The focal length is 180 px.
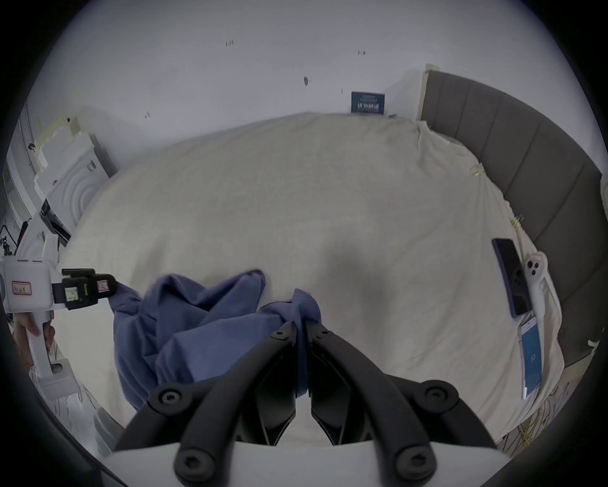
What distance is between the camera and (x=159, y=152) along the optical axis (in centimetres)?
77.5

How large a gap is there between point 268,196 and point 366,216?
196 mm

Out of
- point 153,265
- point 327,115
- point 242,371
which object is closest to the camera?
point 242,371

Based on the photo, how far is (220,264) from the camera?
273 millimetres

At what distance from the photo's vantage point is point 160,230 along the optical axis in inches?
13.23

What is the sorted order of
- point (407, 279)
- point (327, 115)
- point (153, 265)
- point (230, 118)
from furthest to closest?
1. point (230, 118)
2. point (327, 115)
3. point (153, 265)
4. point (407, 279)

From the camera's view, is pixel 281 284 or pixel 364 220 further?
pixel 364 220

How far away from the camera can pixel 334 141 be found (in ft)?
1.611

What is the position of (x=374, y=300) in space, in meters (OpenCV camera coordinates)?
(0.093, 0.074, 0.221)

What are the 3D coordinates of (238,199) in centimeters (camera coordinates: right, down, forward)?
(-13.6, -9.1, 36.0)

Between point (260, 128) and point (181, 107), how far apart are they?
1.905 ft

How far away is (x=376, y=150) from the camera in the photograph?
0.439 meters

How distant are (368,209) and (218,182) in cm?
36.0

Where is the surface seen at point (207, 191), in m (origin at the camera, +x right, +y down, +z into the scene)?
(-0.236, -0.128, 0.398)

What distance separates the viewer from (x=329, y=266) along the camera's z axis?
0.256 metres

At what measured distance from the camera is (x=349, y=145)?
0.466 metres

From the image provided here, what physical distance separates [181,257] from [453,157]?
0.746 meters

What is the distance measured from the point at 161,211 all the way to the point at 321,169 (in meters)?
0.421

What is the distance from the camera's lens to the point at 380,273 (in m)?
0.241

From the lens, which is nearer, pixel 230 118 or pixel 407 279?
pixel 407 279

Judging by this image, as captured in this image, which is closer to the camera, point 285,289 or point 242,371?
point 242,371

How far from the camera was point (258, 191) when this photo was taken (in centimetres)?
37.0

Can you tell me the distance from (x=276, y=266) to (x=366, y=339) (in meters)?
0.159
